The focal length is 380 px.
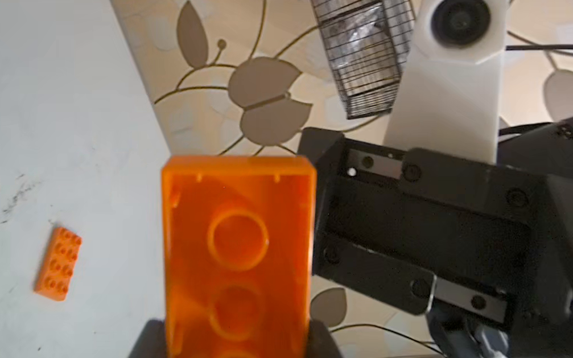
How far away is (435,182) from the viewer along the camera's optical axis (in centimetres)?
20.2

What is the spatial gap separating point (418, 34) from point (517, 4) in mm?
456

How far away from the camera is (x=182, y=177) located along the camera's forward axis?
7.8cm

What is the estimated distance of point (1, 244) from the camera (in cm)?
32.9

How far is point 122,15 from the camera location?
0.626 m

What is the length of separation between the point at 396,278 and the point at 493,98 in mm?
96

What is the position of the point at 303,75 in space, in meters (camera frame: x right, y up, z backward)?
(0.025, 0.166, -0.634)

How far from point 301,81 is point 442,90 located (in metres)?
0.448

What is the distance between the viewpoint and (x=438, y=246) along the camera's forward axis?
21.0 centimetres

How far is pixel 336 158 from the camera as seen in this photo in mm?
213

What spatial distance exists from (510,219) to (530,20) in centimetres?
49.1

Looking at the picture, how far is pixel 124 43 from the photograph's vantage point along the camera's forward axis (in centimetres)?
55.5

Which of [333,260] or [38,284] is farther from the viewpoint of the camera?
[38,284]

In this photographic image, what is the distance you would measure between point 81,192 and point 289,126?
36.0 centimetres

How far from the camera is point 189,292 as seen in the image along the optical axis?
0.085 meters

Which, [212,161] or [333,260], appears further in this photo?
[333,260]

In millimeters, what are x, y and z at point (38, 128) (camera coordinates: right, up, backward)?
(-273, 51, -382)

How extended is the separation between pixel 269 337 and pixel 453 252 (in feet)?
0.478

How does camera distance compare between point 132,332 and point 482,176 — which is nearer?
point 482,176

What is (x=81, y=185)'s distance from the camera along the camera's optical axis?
43.0cm

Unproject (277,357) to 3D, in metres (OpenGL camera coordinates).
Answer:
(-0.003, -0.037, -0.091)

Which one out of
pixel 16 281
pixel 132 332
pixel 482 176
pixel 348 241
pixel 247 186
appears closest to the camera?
pixel 247 186

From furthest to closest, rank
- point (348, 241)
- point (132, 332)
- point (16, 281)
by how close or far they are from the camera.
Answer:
point (132, 332) → point (16, 281) → point (348, 241)
